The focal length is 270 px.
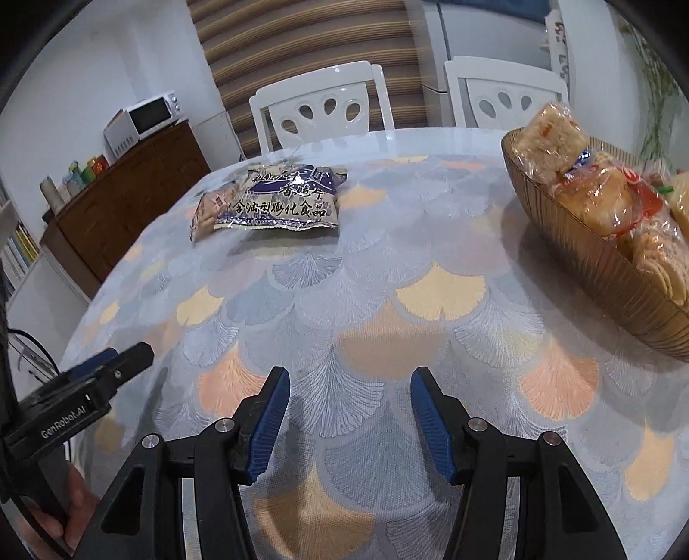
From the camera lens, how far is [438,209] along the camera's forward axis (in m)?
0.21

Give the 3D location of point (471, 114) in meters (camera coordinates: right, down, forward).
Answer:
(0.297, -0.449, 0.458)

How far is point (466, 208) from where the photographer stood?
0.20 meters

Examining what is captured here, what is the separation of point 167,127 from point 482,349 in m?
1.82

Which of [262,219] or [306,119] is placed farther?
[306,119]

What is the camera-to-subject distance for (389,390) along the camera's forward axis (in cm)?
12.6

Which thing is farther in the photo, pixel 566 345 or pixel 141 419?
pixel 141 419

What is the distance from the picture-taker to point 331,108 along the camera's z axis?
555 millimetres

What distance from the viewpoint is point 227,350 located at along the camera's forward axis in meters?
0.17

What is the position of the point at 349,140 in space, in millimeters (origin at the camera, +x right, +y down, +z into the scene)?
(6, -316, 441)

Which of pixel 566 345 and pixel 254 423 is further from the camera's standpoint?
pixel 566 345

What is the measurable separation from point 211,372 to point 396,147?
39.6cm

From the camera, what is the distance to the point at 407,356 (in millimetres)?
136

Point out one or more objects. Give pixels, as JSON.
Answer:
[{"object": "bowl", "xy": [603, 276]}]

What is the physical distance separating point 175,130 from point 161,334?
1.65 meters

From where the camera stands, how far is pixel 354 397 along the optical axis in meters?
0.13

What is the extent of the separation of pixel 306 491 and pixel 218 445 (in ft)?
0.20

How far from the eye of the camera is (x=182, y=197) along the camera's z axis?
493mm
